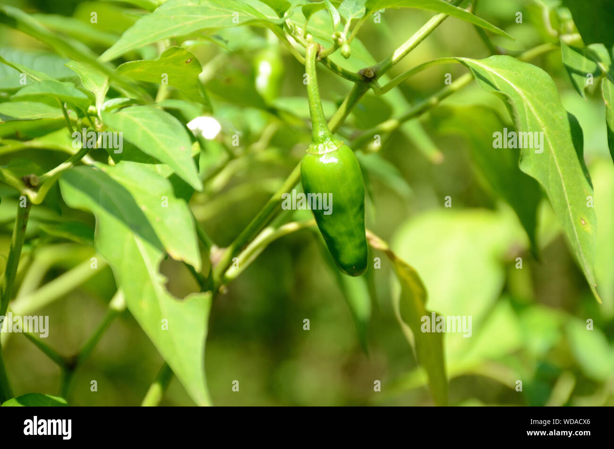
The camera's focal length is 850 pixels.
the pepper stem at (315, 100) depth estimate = 23.2 centimeters
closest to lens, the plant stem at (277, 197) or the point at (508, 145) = the plant stem at (277, 197)
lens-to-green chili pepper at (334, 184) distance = 22.9 centimeters
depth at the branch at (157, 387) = 24.8 centimeters
